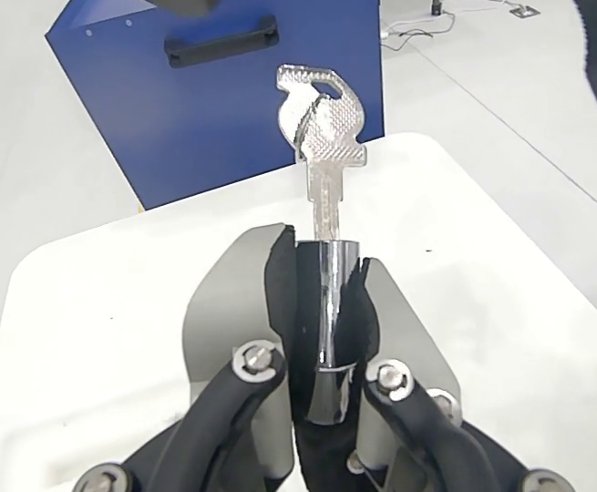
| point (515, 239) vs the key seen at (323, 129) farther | point (515, 239) |
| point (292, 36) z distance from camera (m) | 0.567 |
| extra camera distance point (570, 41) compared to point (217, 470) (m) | 1.955 |
